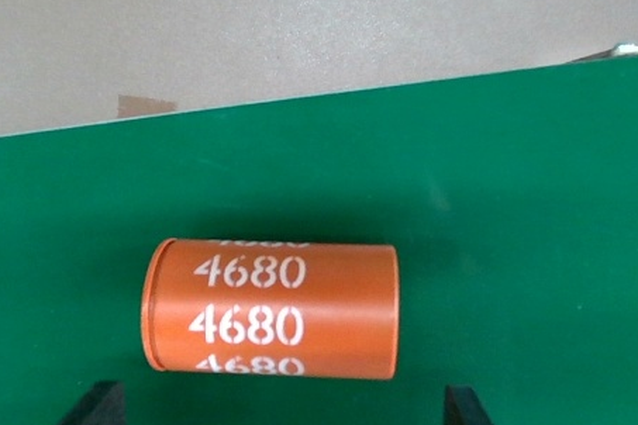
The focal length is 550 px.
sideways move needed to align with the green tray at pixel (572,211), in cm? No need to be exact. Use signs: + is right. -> 10
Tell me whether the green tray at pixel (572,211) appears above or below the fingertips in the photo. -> above
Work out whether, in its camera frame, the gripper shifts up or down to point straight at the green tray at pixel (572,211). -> up
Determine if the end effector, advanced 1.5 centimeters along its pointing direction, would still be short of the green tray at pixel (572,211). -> yes
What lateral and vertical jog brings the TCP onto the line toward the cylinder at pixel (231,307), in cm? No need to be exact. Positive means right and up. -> -2, 3
